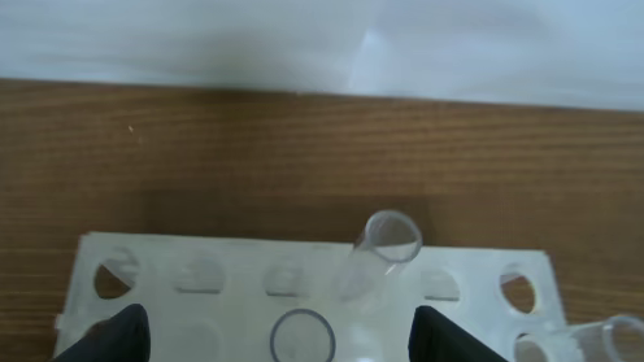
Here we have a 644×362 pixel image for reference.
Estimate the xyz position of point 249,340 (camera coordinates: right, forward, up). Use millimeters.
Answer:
(-25, 144, -55)

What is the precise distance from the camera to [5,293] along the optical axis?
214mm

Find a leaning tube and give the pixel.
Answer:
(378, 249)

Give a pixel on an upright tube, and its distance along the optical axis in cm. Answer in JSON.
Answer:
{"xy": [301, 344], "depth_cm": 14.6}

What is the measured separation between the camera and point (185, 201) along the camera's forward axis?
255 millimetres

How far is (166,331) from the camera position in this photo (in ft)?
0.458

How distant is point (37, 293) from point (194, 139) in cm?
13.0

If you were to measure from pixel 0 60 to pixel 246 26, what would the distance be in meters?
0.174

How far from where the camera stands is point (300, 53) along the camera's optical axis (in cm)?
27.2

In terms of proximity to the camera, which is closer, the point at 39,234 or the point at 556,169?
the point at 39,234

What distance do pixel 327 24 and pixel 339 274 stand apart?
0.158m

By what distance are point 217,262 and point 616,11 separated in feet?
0.853

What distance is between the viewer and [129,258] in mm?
147

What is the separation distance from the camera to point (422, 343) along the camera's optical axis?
0.092 m

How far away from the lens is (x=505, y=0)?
243mm

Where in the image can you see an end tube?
(604, 348)

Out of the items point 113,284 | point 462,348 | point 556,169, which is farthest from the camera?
point 556,169

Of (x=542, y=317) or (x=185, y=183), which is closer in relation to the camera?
(x=542, y=317)

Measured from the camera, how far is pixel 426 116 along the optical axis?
31.3 cm

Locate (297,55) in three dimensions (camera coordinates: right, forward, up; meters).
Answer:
(-0.016, 0.273, 0.082)
